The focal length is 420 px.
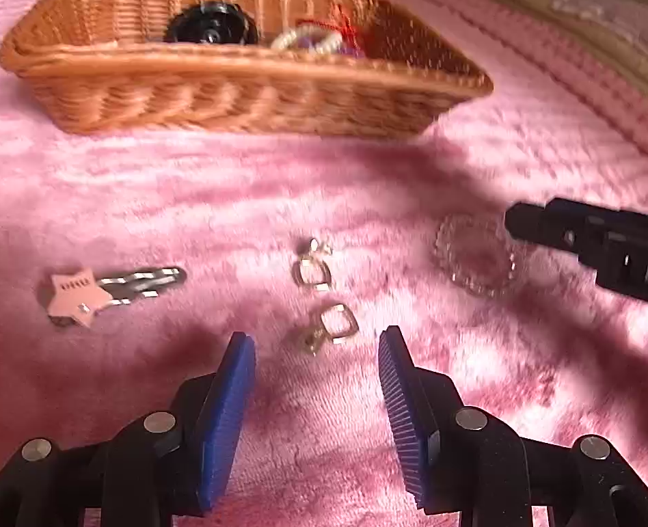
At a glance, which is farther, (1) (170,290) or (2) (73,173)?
(2) (73,173)

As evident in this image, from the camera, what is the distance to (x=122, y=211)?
0.167m

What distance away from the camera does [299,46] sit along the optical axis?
10.56 inches

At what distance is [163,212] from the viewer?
174mm

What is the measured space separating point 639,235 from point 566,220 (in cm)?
4.3

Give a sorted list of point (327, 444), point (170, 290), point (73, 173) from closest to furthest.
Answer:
point (327, 444) < point (170, 290) < point (73, 173)

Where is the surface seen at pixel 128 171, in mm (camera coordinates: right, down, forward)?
(-95, -44, 186)

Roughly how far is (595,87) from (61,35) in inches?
31.03

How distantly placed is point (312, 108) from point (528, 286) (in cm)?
15.2

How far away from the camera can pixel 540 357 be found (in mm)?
169

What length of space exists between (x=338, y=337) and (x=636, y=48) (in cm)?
89.9

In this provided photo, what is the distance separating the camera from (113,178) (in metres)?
0.180

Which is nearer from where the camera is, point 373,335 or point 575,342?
point 373,335

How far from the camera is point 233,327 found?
145 millimetres

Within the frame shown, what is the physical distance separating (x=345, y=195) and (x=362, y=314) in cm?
7.4

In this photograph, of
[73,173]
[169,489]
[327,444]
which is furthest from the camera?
[73,173]

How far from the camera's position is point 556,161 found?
1.080ft

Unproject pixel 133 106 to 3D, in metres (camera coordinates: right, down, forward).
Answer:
(-0.098, -0.079, 0.189)

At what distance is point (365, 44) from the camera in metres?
0.342

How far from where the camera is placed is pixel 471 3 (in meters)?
0.806

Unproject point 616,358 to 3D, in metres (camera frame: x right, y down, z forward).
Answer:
(0.154, 0.053, 0.179)

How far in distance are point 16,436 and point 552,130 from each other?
0.488 m

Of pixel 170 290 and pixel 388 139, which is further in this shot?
pixel 388 139
